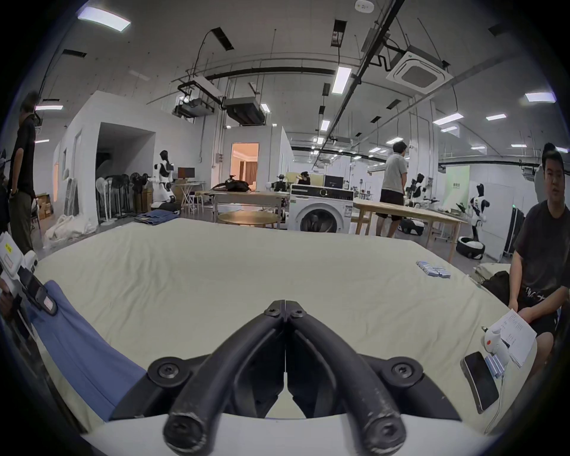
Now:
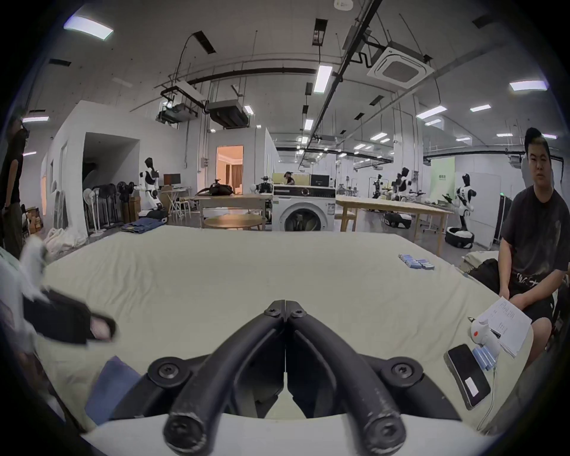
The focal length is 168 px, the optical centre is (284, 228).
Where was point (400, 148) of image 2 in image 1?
[416, 154]
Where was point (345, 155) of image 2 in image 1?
[359, 158]
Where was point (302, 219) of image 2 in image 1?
[317, 220]
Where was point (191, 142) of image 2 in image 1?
[206, 137]
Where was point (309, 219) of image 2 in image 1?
[324, 220]
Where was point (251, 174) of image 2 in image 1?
[266, 172]
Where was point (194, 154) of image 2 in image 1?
[209, 149]
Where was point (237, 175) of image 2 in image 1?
[251, 172]
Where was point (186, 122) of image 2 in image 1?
[203, 117]
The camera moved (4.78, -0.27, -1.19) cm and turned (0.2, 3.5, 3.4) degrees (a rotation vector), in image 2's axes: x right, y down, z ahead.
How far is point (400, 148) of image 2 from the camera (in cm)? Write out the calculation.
In image 1: (416, 154)
Lens distortion: too large to triangulate
Depth by eye ≈ 509.9 cm
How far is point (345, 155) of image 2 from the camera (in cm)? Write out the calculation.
In image 1: (359, 158)
Lens distortion: too large to triangulate
Depth by eye ≈ 712.1 cm
